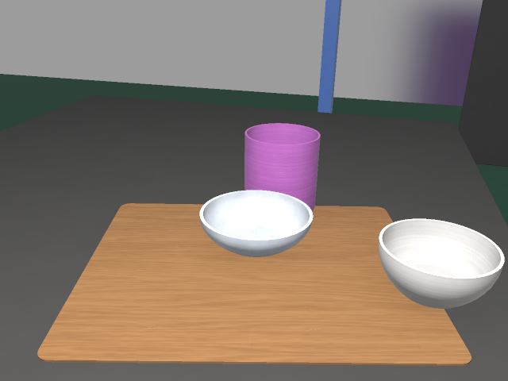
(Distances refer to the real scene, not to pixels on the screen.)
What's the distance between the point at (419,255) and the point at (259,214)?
Around 209mm
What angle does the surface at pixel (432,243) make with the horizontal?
Around 66°
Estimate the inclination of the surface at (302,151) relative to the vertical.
Around 0°
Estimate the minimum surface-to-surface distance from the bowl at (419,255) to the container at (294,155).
Around 151mm
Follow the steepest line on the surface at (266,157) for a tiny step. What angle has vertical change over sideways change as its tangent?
Around 90°
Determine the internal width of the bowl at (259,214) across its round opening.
Around 130mm
